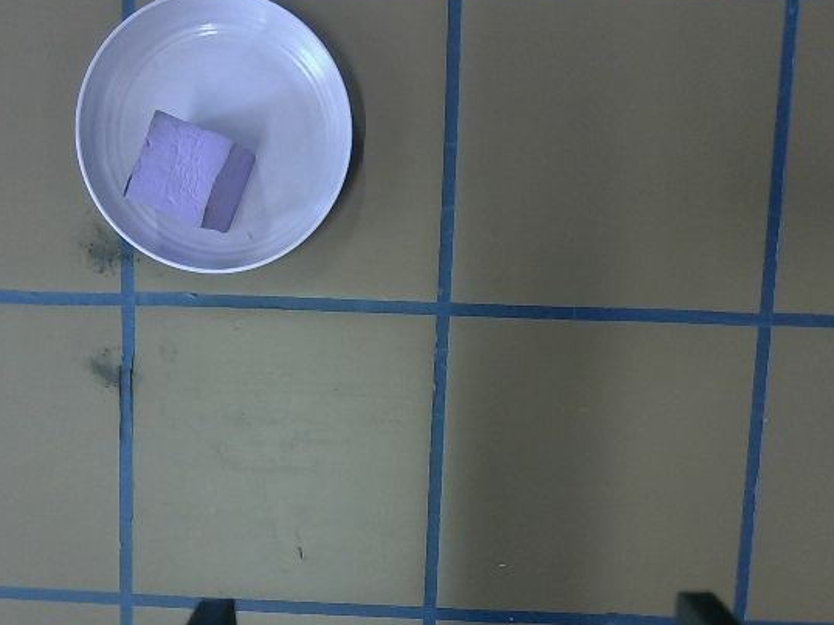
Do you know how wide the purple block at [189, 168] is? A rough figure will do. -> 8 cm.
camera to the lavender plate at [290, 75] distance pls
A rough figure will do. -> 53 cm.
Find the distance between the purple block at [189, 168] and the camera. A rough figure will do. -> 48 cm.
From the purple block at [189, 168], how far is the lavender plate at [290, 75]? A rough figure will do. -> 11 cm.
